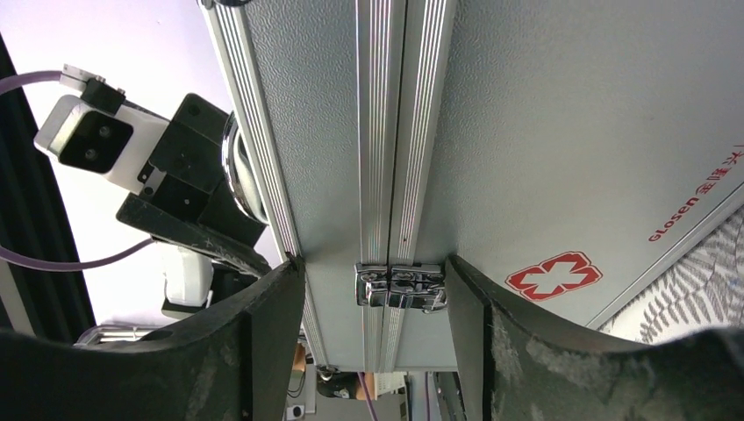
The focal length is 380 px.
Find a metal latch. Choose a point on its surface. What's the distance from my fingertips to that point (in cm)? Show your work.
Where the fingertips would meet: pixel (373, 261), depth: about 14.9 cm
Metal latch: pixel (406, 287), depth: about 14.7 cm
Ahead = object depth - fingertip depth = 14.7 - 14.9 = -0.2 cm
Right of the fingertips: about 1.3 cm
Down from the fingertips: about 1.0 cm
Distance = sqrt(ahead^2 + right^2 + down^2) = sqrt((-0.2)^2 + 1.3^2 + 1.0^2) = 1.7 cm
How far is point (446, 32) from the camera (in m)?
0.084
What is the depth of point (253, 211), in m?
0.196
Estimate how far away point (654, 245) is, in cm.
14.7
